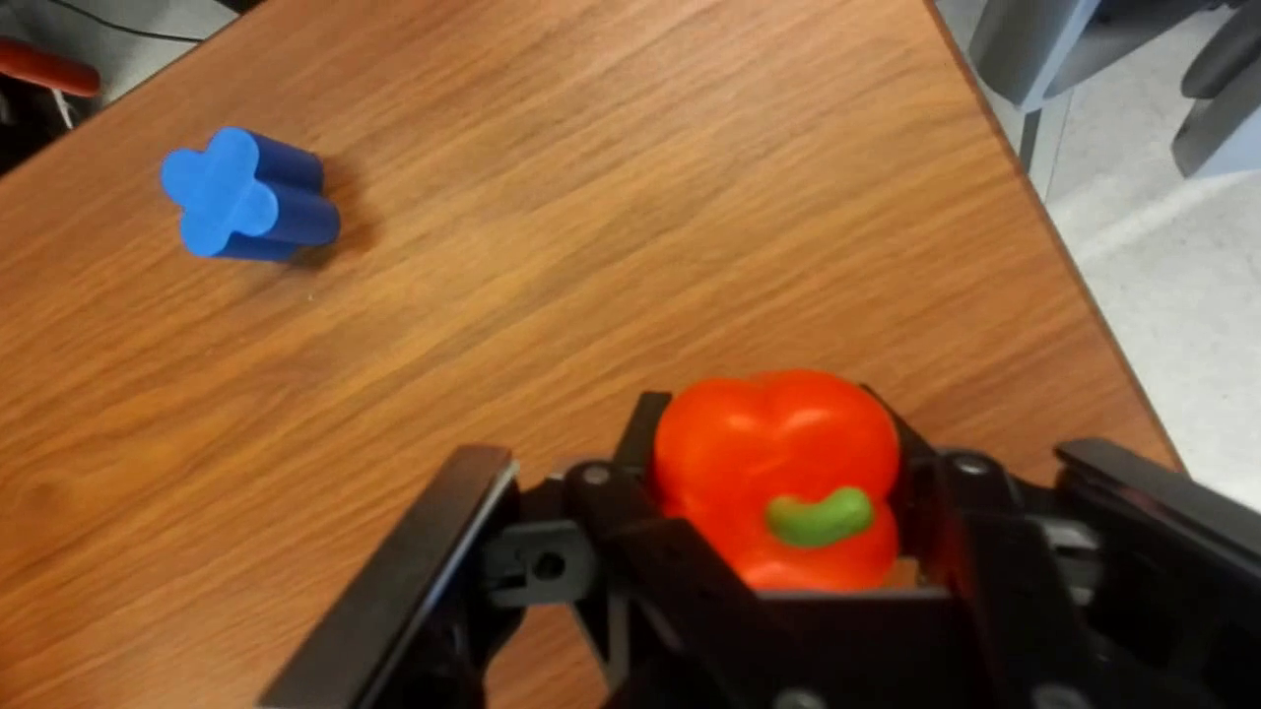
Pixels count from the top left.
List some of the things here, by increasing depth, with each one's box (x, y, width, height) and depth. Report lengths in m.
blue flower-shaped block: [162, 127, 178, 134]; 0.241 m
red tool handle: [0, 37, 100, 60]; 1.004 m

